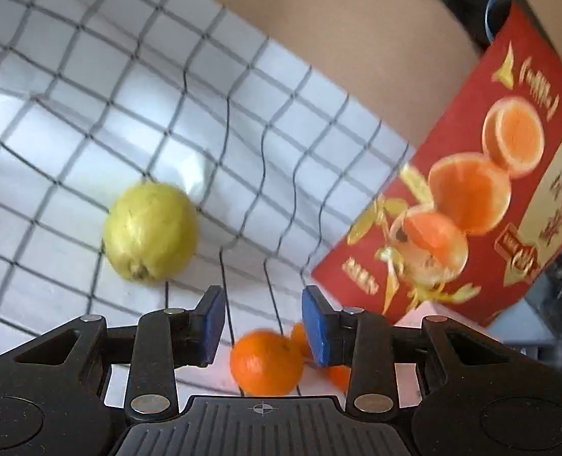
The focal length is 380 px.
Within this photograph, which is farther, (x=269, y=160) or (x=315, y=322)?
(x=269, y=160)

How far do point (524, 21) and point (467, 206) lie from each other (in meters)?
0.193

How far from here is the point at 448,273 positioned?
344 millimetres

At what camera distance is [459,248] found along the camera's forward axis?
0.336 m

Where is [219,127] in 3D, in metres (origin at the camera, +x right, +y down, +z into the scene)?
(-0.048, -0.078, 0.286)

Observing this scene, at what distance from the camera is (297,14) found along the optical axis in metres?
0.289

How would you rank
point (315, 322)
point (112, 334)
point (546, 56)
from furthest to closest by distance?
1. point (546, 56)
2. point (315, 322)
3. point (112, 334)

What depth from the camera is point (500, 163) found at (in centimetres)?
30.6

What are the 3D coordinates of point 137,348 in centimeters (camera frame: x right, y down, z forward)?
(-3.2, 2.8, 7.9)

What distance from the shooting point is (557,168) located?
31.2 cm

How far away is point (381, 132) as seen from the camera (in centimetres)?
36.7

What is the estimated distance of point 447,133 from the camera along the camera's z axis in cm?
30.8

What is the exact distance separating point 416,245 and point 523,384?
29.0 centimetres

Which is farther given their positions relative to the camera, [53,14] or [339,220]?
[339,220]

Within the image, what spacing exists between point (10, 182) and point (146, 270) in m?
0.107

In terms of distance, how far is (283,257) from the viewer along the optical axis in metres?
0.350

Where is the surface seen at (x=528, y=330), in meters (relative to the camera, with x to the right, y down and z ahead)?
(0.326, 0.139, 0.408)

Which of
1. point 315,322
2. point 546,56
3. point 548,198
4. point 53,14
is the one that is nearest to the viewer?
point 315,322

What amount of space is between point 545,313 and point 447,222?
29.6cm

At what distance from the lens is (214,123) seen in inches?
11.07

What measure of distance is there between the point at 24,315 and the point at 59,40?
18.8 centimetres

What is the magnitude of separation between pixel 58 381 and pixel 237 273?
0.792 feet

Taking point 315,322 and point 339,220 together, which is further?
point 339,220
